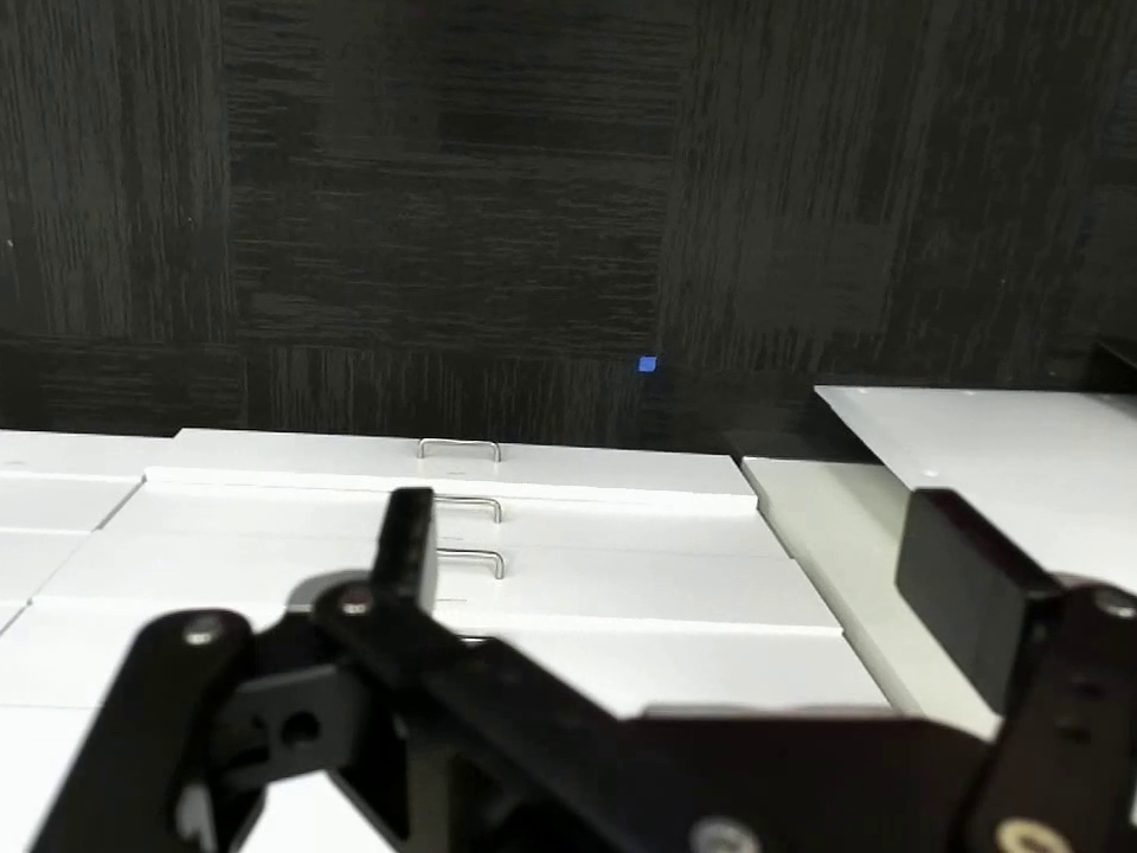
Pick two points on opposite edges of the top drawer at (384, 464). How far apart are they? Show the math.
True size ≈ 77.1 cm
Edges: (162, 454), (745, 482)
Size in the image = √((745 - 162)² + (482 - 454)²) = 584 px
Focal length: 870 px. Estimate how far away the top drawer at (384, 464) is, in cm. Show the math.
Depth = focal length × true size / size in the image = 870 × 77.1 / 584 = 114.9 cm
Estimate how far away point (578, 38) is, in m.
1.171
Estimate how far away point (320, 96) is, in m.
1.193
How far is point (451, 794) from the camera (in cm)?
9.9
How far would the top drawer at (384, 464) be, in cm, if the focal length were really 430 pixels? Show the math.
Depth = focal length × true size / size in the image = 430 × 77.1 / 584 = 56.8 cm
